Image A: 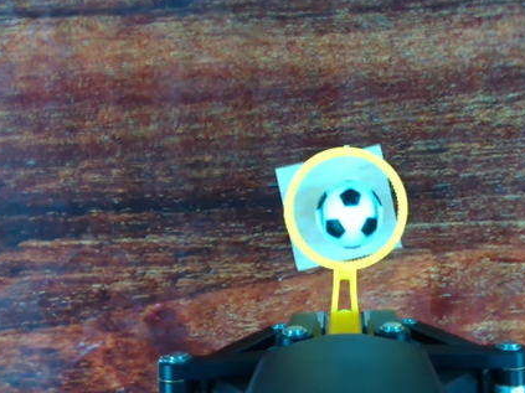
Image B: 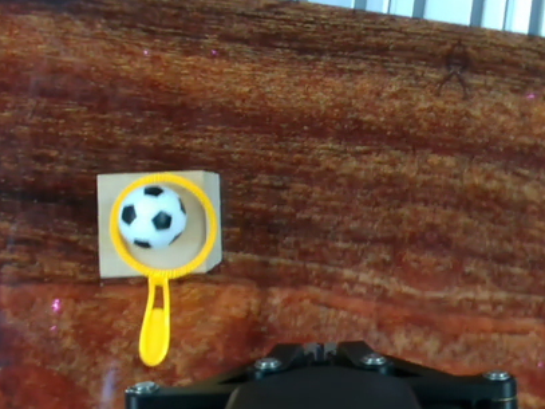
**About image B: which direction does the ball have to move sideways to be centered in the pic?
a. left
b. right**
b. right

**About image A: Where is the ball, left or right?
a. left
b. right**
b. right

